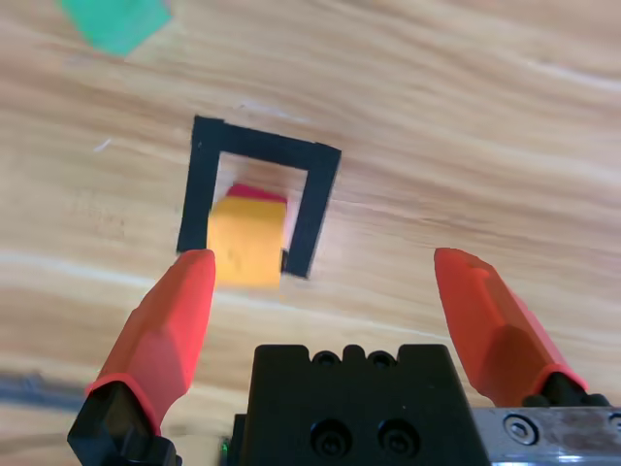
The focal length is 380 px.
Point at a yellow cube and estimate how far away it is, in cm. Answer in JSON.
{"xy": [247, 252], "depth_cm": 20.5}
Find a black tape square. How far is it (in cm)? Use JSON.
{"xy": [319, 204], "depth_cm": 27.9}
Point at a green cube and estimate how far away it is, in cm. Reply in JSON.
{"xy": [117, 21], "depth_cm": 19.7}
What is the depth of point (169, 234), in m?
0.282
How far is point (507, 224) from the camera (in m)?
0.292
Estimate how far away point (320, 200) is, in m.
0.278
